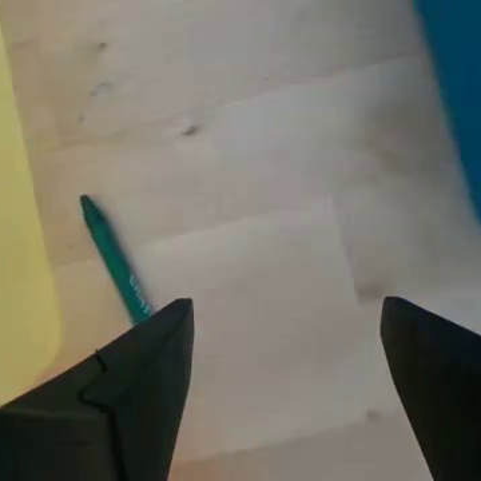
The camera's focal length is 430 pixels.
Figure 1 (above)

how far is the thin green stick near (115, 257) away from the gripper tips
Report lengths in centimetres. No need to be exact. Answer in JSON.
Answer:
{"estimate_cm": 10}
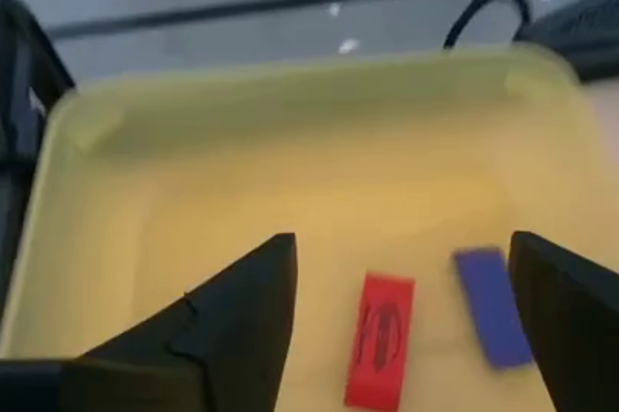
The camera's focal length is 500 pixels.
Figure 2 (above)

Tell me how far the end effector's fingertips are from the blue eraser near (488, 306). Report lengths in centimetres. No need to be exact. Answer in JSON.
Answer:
{"estimate_cm": 11}
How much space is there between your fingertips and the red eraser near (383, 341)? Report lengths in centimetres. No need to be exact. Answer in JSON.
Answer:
{"estimate_cm": 9}
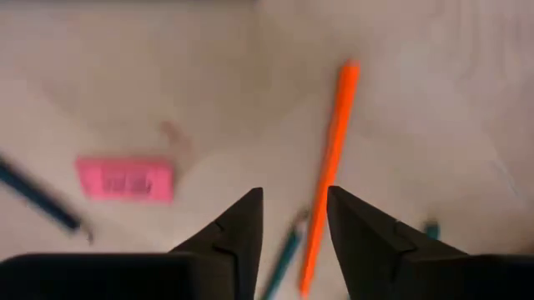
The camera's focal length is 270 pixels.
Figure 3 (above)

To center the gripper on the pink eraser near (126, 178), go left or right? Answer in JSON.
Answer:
{"estimate": "left"}
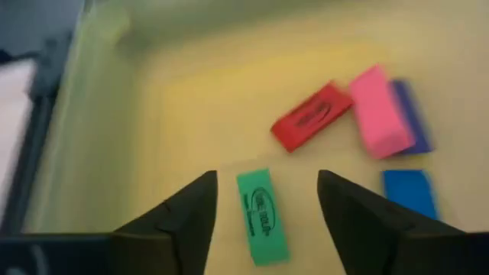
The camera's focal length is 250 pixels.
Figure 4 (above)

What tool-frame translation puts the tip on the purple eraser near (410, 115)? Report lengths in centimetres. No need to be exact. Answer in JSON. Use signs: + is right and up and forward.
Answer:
{"right_cm": 8, "up_cm": 2, "forward_cm": 4}
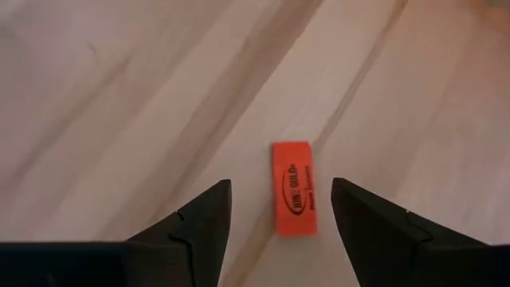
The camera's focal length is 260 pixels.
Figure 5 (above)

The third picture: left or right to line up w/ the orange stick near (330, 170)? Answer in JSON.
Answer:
{"estimate": "right"}
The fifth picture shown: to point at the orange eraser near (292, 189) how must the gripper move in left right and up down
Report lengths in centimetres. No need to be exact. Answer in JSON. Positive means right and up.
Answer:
{"right_cm": 1, "up_cm": -1}
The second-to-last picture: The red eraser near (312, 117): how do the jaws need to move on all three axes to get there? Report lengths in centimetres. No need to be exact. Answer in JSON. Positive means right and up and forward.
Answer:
{"right_cm": 3, "up_cm": 2, "forward_cm": 5}
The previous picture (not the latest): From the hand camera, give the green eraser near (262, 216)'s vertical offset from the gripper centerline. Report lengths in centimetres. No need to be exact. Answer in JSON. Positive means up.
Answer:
{"up_cm": -3}
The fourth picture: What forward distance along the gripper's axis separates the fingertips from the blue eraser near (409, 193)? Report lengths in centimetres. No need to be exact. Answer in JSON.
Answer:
{"estimate_cm": 1}
